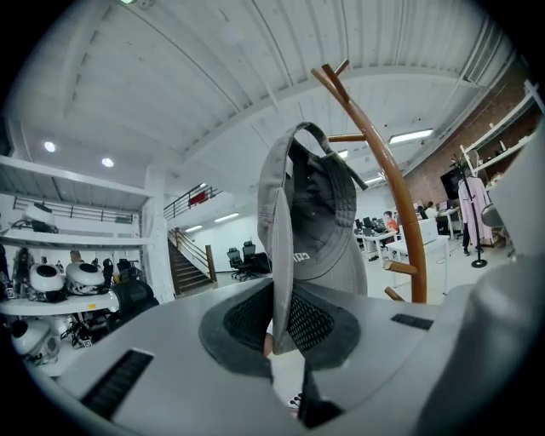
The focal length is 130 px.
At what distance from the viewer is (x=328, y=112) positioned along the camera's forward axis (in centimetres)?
152.1

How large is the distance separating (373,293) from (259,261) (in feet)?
9.854

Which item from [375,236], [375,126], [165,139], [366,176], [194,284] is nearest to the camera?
[165,139]

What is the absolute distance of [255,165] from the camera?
2.601m

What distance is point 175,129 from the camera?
4.110 ft

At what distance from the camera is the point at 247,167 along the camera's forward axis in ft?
8.542

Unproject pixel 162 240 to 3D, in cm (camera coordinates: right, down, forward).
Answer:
(-127.5, 26.9, 118.5)

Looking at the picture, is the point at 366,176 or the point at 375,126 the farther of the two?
the point at 366,176

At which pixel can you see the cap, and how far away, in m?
[317,223], 0.163 m

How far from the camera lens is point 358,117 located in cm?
20.3

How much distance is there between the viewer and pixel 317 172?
17.3 centimetres

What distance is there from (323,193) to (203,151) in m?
2.006

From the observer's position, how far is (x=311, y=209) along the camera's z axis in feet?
0.545

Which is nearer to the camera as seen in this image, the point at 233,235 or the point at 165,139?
the point at 165,139

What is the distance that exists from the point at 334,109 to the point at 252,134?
4.246ft

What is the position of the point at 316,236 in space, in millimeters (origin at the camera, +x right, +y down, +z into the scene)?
(54, 24, 158)

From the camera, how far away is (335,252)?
148 millimetres

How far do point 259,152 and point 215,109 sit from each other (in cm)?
110.2
